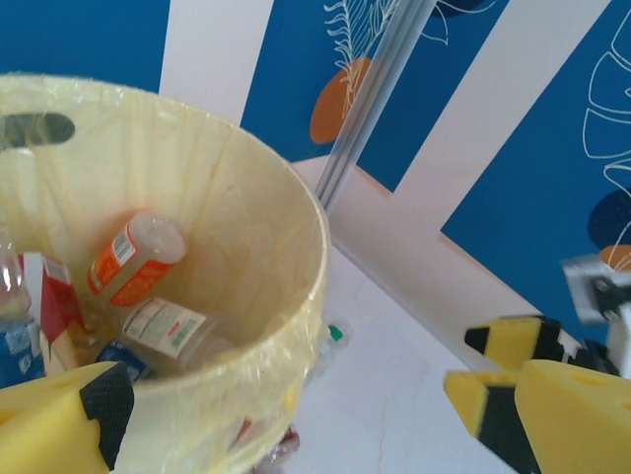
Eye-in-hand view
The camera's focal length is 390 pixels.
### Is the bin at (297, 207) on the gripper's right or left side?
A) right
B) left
B

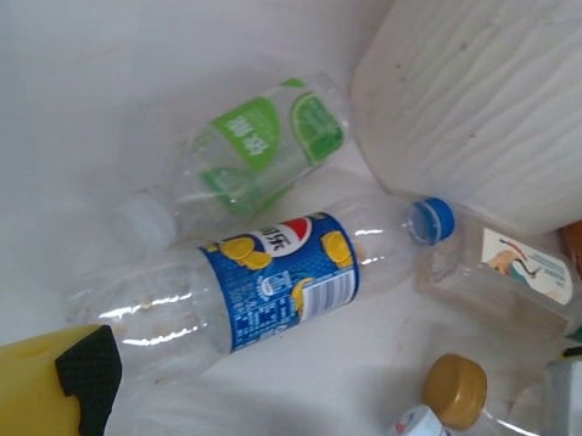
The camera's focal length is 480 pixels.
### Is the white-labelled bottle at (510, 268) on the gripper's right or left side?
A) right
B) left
A

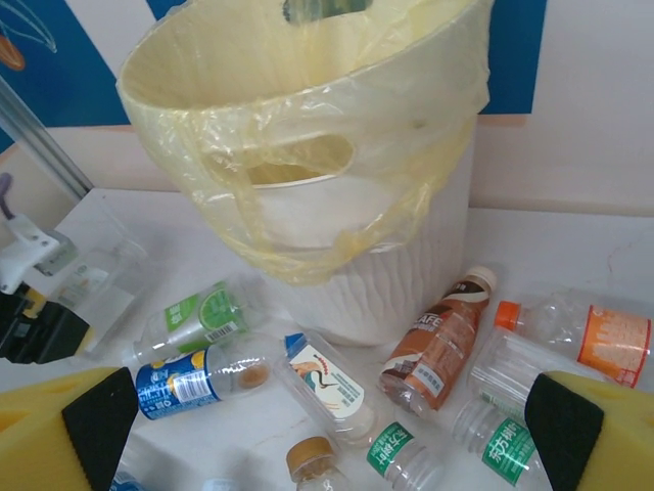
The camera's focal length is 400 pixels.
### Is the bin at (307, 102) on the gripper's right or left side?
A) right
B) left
B

